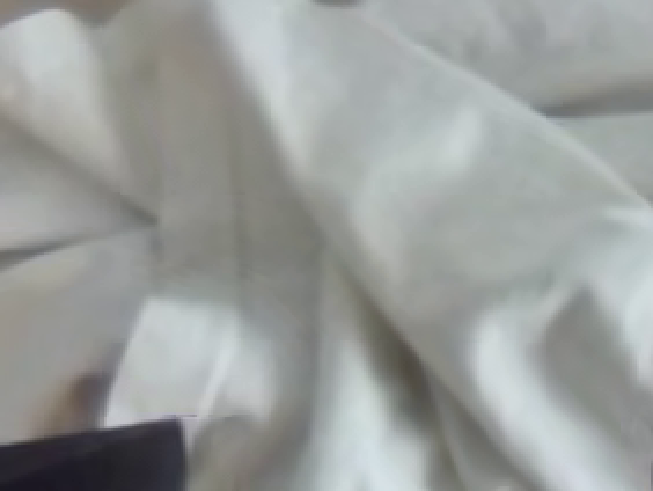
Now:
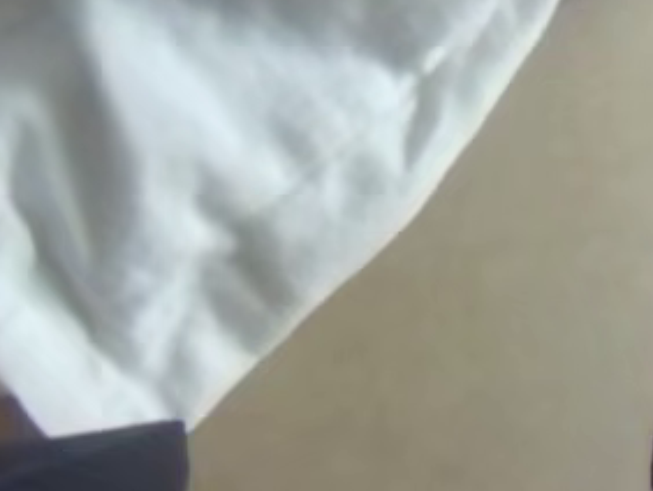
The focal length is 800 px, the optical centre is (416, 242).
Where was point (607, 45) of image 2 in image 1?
out of view
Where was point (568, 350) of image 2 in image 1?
out of view
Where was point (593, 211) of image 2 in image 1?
out of view
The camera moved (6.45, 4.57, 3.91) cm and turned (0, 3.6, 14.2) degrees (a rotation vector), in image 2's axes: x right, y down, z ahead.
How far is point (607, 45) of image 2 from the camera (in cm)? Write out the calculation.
Match in image 1: out of view, so can't triangulate
Depth ≈ 19.6 cm
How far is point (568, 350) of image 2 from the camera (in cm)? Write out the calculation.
Match in image 1: out of view, so can't triangulate
Depth ≈ 17.7 cm
